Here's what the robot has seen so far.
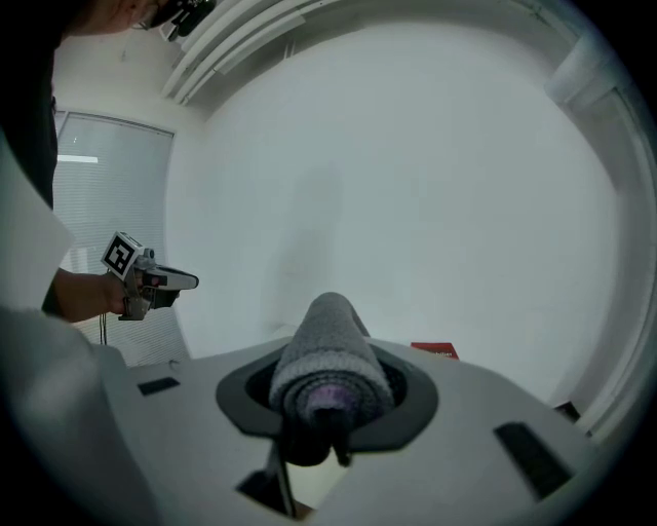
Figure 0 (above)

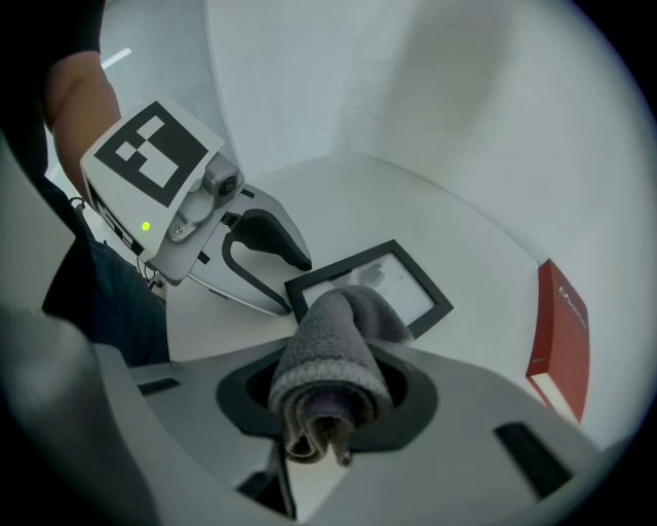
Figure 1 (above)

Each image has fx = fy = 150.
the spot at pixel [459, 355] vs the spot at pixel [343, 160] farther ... The spot at pixel [343, 160].
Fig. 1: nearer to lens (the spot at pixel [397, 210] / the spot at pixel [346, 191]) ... The spot at pixel [397, 210].
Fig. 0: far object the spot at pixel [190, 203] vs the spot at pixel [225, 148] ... The spot at pixel [190, 203].
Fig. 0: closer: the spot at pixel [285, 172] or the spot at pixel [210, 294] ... The spot at pixel [285, 172].
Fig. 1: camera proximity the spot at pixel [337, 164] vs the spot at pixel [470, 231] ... The spot at pixel [470, 231].
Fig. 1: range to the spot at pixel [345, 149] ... 52.7 centimetres.
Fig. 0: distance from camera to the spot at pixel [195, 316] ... 113.3 centimetres.
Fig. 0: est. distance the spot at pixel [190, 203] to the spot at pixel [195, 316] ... 107.9 centimetres.
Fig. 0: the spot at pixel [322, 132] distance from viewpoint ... 60.0 centimetres.
